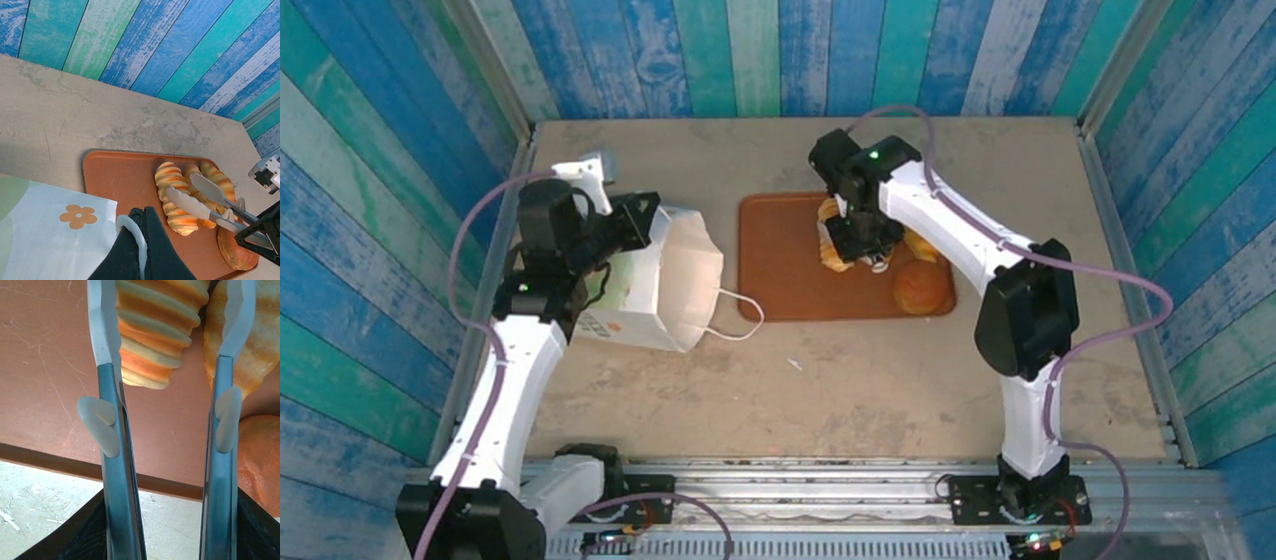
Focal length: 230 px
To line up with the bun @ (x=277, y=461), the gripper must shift right.
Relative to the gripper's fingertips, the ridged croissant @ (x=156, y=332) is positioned 0.9 centimetres to the left, 5.5 centimetres up and 8.2 centimetres forward.
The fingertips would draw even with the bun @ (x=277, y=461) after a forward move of 7.1 centimetres.
